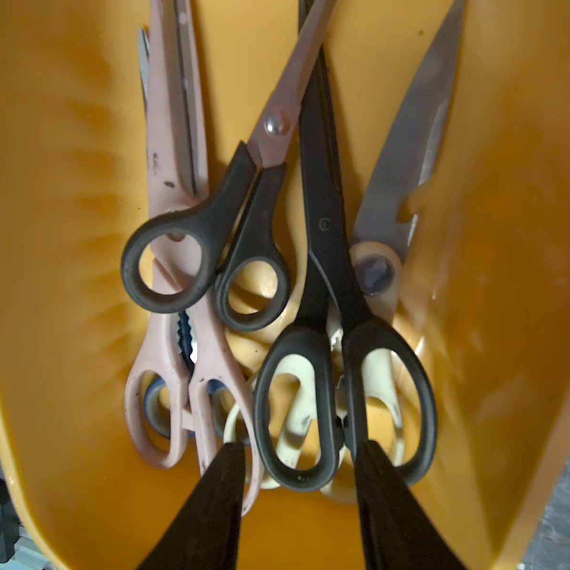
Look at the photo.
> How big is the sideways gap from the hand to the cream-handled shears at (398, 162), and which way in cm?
3.6 centimetres to the right
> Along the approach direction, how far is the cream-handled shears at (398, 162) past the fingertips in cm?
6.0 centimetres
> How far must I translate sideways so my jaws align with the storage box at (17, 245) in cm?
8.9 centimetres to the left
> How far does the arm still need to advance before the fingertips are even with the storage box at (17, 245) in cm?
3.1 centimetres
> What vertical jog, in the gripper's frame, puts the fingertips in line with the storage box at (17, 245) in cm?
5.2 centimetres up
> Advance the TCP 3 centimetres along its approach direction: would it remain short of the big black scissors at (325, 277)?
yes
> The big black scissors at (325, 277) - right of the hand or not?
yes
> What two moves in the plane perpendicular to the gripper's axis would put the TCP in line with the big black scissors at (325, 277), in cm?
1.0 centimetres to the right, 3.6 centimetres up
